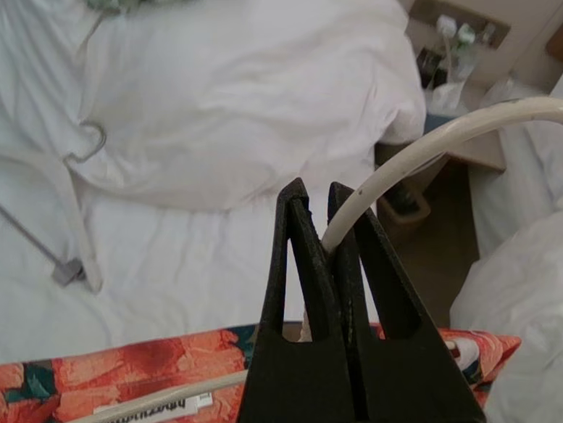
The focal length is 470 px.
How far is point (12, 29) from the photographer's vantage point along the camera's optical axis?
894 mm

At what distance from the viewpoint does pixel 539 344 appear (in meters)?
1.011

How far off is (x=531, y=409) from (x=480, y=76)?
110.4cm

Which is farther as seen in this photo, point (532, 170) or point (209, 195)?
point (532, 170)

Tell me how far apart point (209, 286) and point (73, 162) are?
0.348m

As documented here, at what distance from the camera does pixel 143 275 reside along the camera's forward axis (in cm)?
85.1

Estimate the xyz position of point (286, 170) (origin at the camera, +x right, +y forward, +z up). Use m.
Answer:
(0.009, 0.961, 0.085)

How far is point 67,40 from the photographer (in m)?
0.828

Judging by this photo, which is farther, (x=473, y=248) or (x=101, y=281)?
(x=473, y=248)

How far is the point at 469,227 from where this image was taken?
5.599 feet

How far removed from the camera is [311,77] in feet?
3.002

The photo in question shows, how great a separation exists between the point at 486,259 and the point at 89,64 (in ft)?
3.412

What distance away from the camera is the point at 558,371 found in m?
0.967

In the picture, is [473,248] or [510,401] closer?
[510,401]

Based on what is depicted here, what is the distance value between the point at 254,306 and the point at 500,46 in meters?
1.231

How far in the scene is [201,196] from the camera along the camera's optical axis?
94.0 cm

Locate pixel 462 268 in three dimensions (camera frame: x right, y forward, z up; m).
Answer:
(0.654, 1.691, -0.206)
